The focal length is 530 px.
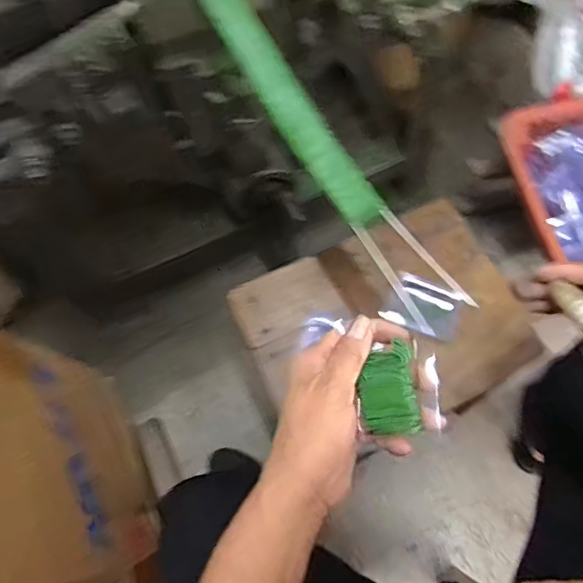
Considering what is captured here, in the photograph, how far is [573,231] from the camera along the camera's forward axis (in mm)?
816

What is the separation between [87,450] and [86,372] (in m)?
0.129

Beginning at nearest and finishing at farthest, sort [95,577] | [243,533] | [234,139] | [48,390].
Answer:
1. [243,533]
2. [95,577]
3. [48,390]
4. [234,139]

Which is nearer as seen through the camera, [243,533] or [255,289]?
[243,533]

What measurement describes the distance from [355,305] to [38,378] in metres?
0.366

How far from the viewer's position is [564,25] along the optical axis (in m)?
0.821

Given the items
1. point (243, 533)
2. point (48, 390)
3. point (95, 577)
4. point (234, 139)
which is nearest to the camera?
point (243, 533)

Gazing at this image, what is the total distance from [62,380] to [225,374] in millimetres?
447

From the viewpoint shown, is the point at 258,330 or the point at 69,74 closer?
the point at 69,74

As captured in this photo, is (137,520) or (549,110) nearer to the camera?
(137,520)

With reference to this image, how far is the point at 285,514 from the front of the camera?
0.303m

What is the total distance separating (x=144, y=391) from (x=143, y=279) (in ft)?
0.678

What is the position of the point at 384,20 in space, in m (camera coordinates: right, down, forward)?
(0.126, -0.361, 0.678)

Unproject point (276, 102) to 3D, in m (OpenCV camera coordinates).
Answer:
(-0.012, -0.187, 0.524)

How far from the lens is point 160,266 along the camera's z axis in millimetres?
1072

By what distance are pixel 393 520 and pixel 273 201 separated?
1.993 feet

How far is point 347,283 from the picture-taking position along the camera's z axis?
2.213 feet

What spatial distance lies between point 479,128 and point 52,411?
4.050 feet

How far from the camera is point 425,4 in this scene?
2.293 feet

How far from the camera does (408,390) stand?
1.115 feet

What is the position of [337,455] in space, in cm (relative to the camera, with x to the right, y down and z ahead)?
(2.9, 9.4, 31.3)

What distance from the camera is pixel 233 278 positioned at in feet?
3.668

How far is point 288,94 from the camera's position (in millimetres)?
527
